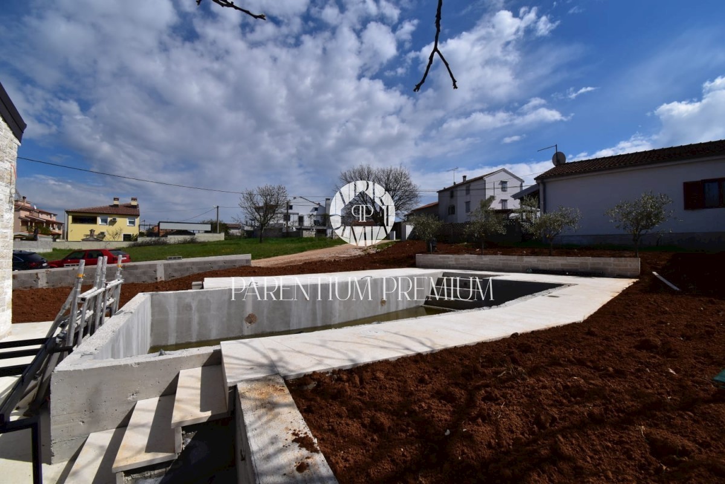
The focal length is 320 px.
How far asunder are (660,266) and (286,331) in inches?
435

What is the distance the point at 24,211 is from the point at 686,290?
63.3 metres

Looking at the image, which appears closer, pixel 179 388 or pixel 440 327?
pixel 179 388

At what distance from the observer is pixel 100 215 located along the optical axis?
122 feet

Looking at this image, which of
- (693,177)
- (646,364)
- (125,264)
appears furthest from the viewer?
(693,177)

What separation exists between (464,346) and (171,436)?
287 cm

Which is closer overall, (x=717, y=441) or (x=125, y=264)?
(x=717, y=441)

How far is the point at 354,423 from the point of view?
2037 millimetres

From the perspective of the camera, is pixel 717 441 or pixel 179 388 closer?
pixel 717 441

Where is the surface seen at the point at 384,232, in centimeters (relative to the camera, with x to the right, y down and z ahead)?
(215, -97, 3066)

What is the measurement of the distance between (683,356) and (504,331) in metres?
1.69

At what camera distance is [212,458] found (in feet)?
8.08

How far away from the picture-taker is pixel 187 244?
30.5m

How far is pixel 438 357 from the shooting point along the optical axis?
322cm

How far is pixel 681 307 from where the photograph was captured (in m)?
5.20

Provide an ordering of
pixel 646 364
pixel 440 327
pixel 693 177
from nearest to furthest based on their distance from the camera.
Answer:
pixel 646 364 < pixel 440 327 < pixel 693 177

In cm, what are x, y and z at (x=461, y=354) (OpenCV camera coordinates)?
(101, 116, 324)

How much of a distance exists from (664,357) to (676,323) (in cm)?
189

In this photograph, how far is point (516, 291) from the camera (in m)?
8.95

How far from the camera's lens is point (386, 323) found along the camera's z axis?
474 cm

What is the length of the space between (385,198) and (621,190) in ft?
71.9

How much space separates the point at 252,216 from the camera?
3728 cm

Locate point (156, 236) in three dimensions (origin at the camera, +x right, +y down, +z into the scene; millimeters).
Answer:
(-29196, -812, 44594)
